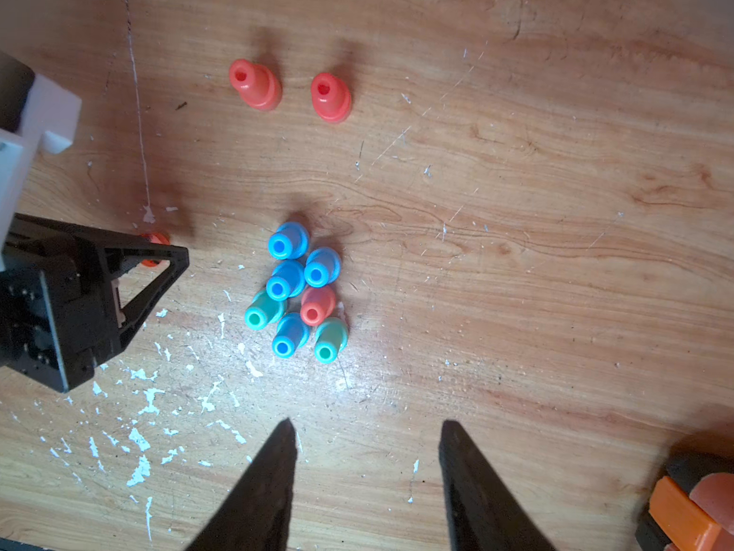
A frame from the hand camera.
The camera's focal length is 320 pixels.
Query: Which horizontal and vertical shift centers the end effector on the small orange cap at <253, 79>? Roughly is fine. Reply in plain English.
Result: Approximately 7 cm to the left and 9 cm up.
Query: How far forward must the end effector still travel before its fingertips draw level with the small orange cap at <253, 79>? Roughly is fine. Reply in plain English.
Result: Approx. 16 cm.
